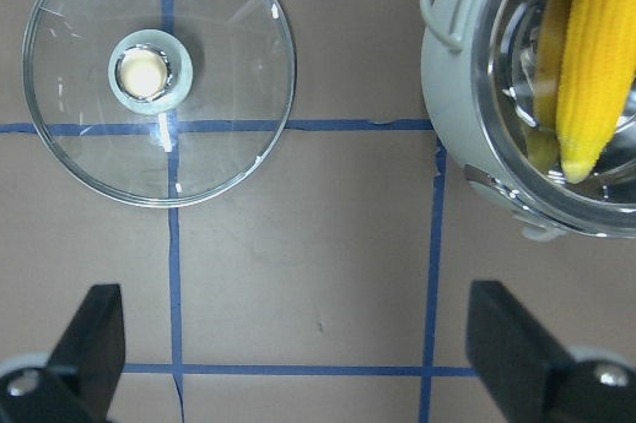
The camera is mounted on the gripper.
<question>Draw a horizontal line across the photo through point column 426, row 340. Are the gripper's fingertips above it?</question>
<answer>yep</answer>
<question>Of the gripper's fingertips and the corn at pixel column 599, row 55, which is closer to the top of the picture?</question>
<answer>the corn at pixel column 599, row 55</answer>
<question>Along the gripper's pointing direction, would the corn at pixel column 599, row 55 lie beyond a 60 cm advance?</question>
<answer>nope</answer>
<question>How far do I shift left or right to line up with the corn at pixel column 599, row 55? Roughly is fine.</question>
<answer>9 in right</answer>
